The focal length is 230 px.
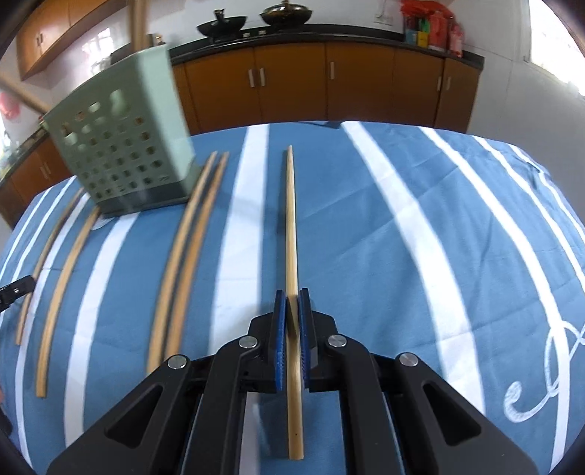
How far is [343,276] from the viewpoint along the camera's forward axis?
0.14m

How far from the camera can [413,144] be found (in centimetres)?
25.9

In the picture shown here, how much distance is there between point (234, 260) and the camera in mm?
155

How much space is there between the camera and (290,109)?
1201mm

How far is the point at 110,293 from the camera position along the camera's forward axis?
0.14 meters

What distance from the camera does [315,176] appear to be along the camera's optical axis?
0.699 feet

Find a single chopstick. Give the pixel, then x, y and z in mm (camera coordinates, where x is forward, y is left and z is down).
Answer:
[291, 228], at (162, 1, -6)

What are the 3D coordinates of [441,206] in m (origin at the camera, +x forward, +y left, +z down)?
(0.178, -0.136, -0.028)

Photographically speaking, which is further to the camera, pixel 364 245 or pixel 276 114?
pixel 276 114

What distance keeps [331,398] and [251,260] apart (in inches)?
3.95

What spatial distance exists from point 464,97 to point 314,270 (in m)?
1.87

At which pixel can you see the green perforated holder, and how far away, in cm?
(121, 153), 15.0 cm

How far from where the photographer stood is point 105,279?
5.78 inches

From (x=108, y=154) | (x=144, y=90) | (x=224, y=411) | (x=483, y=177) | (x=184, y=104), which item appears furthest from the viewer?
(x=184, y=104)

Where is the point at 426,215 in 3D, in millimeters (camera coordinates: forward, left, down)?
(172, -114, -19)

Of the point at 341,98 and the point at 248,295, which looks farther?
the point at 341,98

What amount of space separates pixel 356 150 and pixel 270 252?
16.6 centimetres

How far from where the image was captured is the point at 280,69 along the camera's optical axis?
3.304ft

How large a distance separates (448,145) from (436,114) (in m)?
1.45
